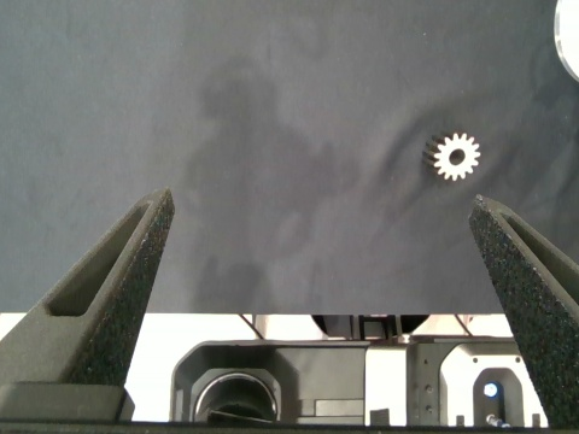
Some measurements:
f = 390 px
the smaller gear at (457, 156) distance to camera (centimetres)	34.9
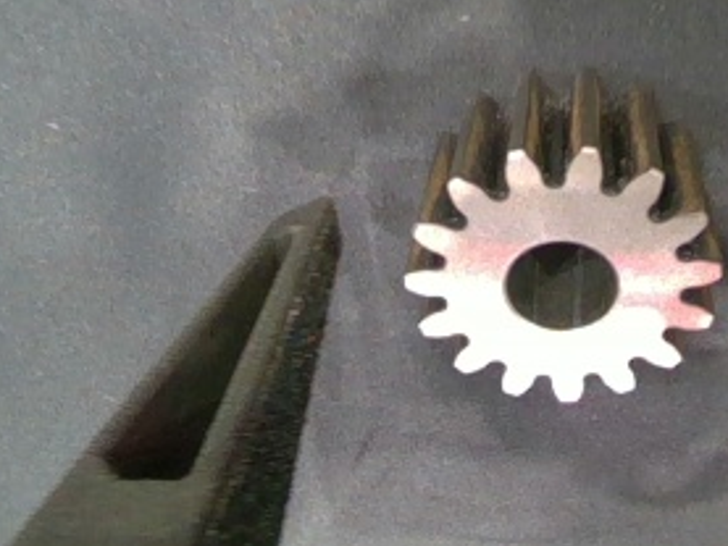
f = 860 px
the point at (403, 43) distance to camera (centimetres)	12.0
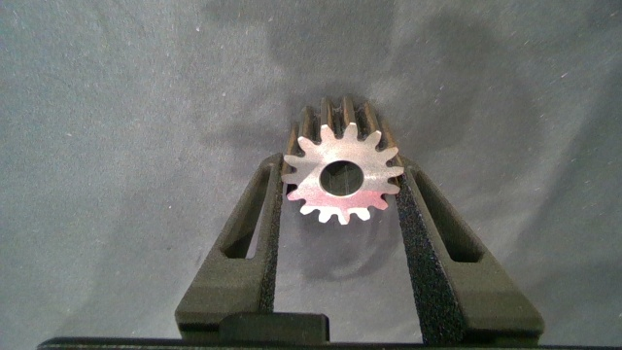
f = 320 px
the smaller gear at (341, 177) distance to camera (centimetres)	11.9
